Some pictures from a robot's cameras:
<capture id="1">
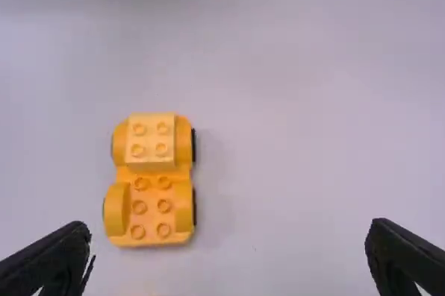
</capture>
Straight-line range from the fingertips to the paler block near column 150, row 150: 114 mm.
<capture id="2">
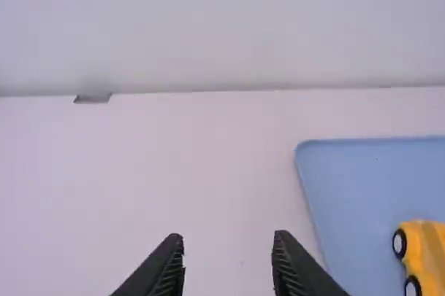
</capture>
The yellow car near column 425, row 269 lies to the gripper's right.
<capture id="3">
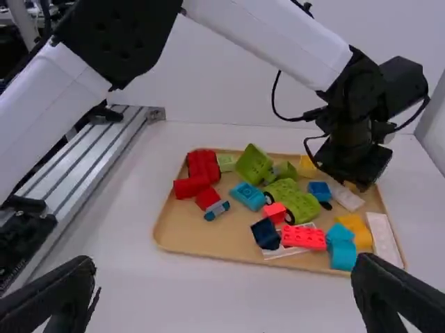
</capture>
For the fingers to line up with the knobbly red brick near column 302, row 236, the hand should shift 116 mm to the right.
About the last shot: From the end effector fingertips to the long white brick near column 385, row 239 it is 406 mm.
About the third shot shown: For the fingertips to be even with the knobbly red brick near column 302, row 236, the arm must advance 249 mm.
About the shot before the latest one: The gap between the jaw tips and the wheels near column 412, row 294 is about 246 mm.
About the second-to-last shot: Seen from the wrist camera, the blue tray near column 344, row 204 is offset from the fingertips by 139 mm to the right.
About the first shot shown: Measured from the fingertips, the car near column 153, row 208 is 112 mm away.
